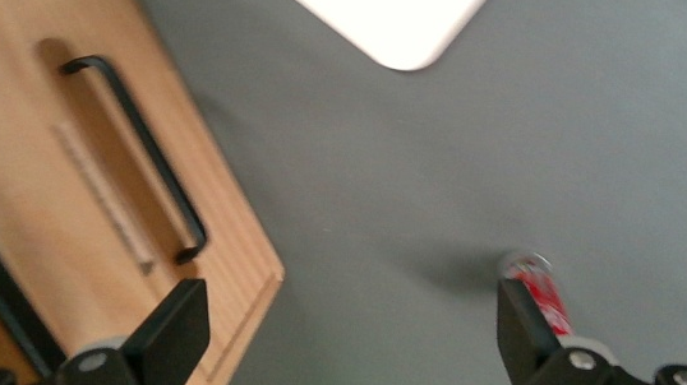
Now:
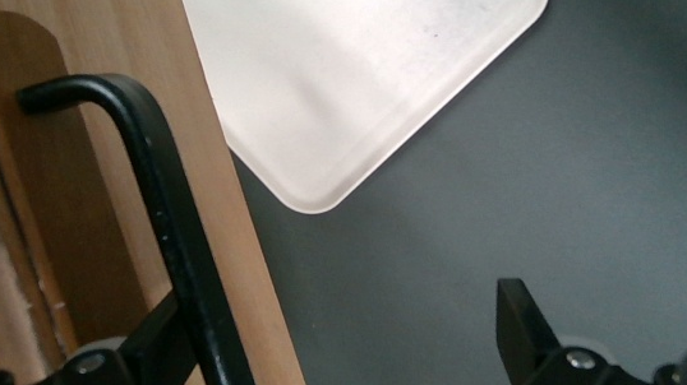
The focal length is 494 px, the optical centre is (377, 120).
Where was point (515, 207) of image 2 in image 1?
[596, 37]
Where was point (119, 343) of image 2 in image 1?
on the gripper
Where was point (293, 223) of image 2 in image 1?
[392, 85]
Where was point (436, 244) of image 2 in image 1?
[526, 83]
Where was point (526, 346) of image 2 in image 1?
on the gripper
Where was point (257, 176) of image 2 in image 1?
[354, 47]
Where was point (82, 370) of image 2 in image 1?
on the gripper
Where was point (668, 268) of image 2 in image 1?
out of view
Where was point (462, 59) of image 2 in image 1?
out of view
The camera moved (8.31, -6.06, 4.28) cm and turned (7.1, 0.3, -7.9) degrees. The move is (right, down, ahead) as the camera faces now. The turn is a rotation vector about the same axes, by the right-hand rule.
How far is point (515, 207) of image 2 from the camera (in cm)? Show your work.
In image 1: (596, 37)
Lens distortion: small
Corrected for the turn = (596, 37) rotated by (-7.1, -0.3, 7.9) degrees = (596, 129)
Parallax in x = 596 - 515 = 81 px
Pixels from centre = 596 - 377 = 219 px
Depth = (focal length * move right - pixels from centre * move ahead) / parallax = (494 * 8.31 - 219 * 4.28) / 81 = (4105.14 - 937.32) / 81 = 3167.82 / 81 = 39.1 cm
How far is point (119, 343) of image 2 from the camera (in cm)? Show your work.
In image 1: it moves with the camera, so can't triangulate
Depth by eye ≈ 11.4 cm
